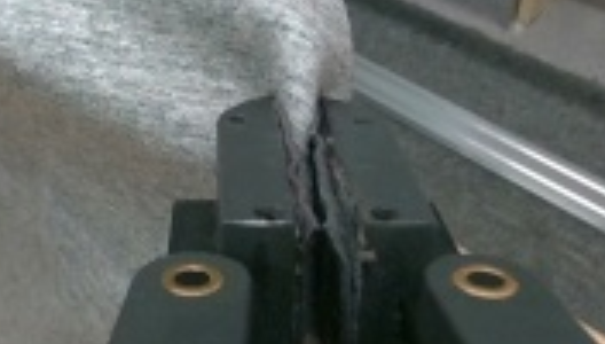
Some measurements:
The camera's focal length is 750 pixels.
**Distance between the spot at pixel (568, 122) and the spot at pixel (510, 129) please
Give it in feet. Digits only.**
0.3

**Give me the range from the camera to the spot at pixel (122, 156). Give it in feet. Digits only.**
0.4

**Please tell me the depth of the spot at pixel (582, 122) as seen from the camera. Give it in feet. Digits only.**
4.3

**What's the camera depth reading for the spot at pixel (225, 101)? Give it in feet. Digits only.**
0.4

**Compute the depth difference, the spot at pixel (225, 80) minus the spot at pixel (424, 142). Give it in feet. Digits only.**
-3.8

